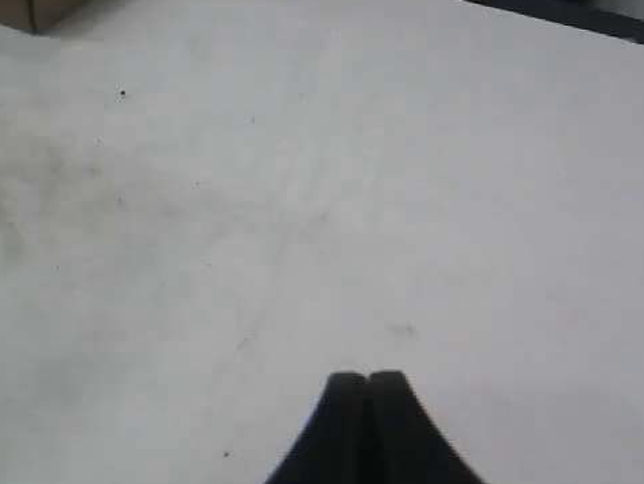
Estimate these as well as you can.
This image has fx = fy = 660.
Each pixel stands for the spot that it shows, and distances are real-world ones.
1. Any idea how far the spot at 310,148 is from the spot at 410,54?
About 13.6 cm.
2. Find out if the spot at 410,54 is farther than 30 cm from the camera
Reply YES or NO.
YES.
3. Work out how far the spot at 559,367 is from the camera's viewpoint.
About 28.2 cm.
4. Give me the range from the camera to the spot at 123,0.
About 40.0 cm.
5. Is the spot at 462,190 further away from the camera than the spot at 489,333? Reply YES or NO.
YES.
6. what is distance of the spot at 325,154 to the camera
About 34.9 cm.
